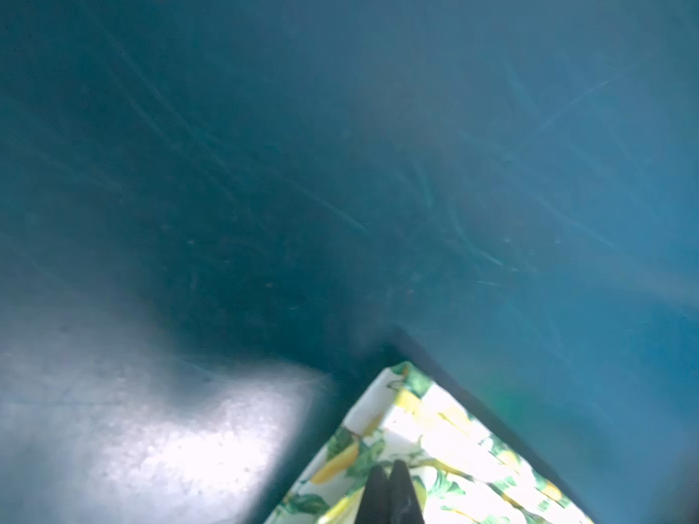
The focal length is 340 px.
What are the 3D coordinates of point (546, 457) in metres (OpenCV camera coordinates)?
(0.102, 0.094, 0.160)

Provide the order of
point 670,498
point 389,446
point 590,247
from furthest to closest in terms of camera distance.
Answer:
point 670,498 > point 590,247 > point 389,446

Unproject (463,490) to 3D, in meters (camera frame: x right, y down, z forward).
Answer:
(0.044, 0.082, 0.123)

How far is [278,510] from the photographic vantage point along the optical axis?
116mm

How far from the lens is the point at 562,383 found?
150 mm

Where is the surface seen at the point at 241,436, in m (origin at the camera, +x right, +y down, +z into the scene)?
(-0.032, 0.049, 0.106)

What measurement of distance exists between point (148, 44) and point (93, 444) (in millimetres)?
91

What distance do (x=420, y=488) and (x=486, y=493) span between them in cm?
3.6

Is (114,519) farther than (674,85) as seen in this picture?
No

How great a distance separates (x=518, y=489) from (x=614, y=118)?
151mm

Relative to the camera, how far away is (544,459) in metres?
0.160

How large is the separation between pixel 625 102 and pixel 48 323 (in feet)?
0.632

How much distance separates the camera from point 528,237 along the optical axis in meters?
0.121

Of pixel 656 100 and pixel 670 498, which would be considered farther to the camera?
pixel 670 498

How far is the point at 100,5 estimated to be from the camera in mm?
74

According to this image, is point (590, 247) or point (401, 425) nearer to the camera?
point (401, 425)

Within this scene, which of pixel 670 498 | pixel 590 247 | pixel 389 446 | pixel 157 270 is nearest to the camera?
pixel 157 270

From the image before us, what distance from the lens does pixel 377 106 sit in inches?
3.69

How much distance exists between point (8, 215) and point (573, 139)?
16.2 centimetres

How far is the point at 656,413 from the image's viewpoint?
0.616 ft

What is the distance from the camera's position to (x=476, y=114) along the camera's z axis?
103 millimetres

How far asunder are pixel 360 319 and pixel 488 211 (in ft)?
0.186

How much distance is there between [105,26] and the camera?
0.245ft
